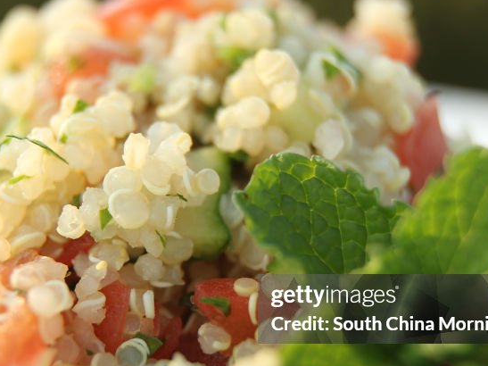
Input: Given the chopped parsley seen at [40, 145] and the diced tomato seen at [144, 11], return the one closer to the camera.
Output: The chopped parsley.
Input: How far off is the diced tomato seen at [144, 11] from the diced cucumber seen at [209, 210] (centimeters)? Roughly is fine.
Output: 3 centimetres.
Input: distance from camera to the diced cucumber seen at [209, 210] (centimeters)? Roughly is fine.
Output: 11 centimetres.
